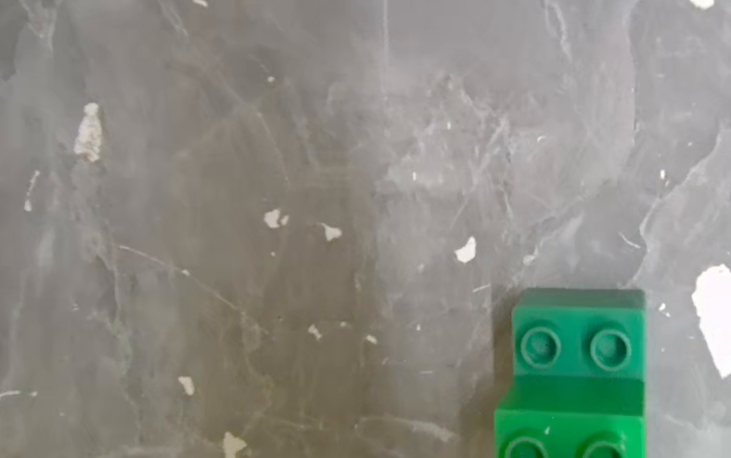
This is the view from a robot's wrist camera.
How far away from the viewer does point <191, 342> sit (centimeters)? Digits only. 20.4
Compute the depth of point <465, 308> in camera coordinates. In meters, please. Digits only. 0.167
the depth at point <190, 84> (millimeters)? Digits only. 194
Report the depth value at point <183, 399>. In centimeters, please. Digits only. 20.8
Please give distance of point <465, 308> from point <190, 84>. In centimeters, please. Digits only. 9.5
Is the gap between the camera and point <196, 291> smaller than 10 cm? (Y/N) N
